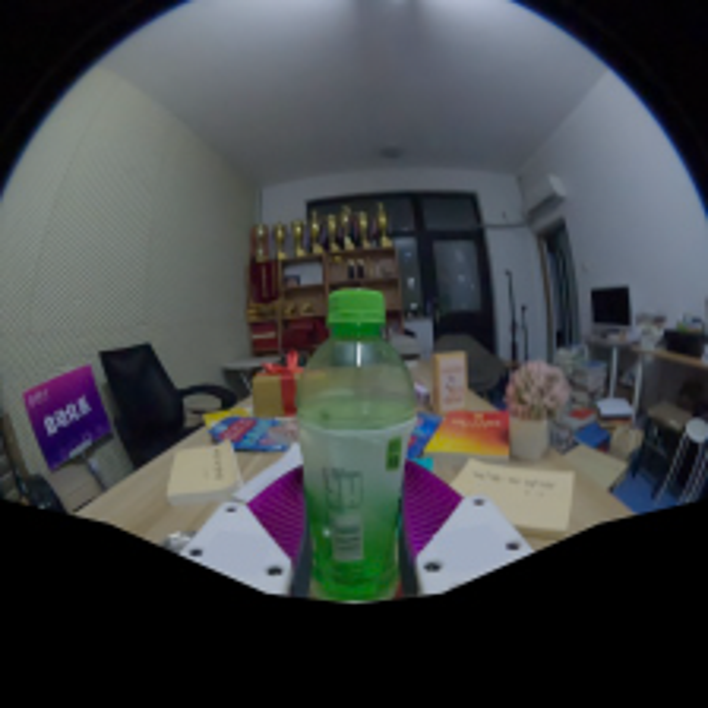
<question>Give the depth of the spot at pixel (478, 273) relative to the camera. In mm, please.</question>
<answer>3227 millimetres</answer>
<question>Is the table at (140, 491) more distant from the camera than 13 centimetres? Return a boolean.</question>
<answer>true</answer>
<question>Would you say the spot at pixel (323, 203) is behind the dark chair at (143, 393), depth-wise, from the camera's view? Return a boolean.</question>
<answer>true</answer>
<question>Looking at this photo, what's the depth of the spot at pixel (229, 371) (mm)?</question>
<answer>2584 millimetres</answer>
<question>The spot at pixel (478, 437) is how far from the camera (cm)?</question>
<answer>45.5 centimetres</answer>
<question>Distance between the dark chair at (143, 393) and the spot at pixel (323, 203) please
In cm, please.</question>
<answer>313.5 centimetres</answer>
